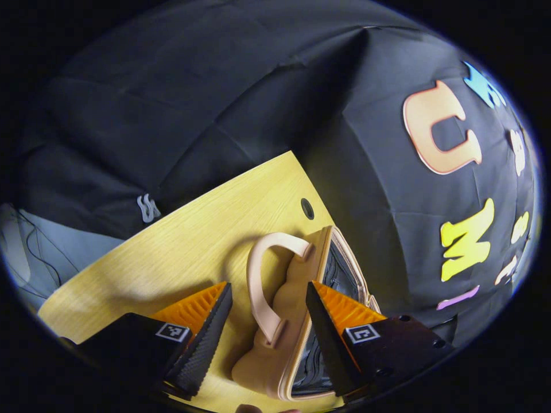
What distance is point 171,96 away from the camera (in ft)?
0.90

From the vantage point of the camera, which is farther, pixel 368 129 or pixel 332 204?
pixel 332 204

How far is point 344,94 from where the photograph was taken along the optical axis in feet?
1.08

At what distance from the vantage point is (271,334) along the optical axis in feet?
0.37

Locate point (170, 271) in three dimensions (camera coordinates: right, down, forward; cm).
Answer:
(-7.5, 5.2, 10.8)

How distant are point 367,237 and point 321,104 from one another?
0.43m

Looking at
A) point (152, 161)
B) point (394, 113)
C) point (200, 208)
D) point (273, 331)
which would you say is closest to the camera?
point (273, 331)

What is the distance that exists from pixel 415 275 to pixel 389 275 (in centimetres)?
11.4

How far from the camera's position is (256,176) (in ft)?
0.83

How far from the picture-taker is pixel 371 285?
0.57 metres

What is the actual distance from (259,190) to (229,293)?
0.534ft

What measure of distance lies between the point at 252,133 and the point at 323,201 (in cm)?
28.1

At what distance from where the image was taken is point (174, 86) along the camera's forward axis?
9.91 inches

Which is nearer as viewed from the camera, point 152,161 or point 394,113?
point 394,113

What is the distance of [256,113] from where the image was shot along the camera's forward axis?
39.1cm

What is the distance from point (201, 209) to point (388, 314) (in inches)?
39.16

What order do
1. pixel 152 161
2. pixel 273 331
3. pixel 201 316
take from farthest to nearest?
pixel 152 161, pixel 273 331, pixel 201 316

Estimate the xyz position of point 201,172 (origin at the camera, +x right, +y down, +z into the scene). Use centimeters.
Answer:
(-22.7, -11.7, 51.5)

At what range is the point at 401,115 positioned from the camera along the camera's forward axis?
30.4cm

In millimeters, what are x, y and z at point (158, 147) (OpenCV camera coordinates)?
(-306, -178, 383)

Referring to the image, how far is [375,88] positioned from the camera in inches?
11.51

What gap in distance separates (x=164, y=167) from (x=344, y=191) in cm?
52.1
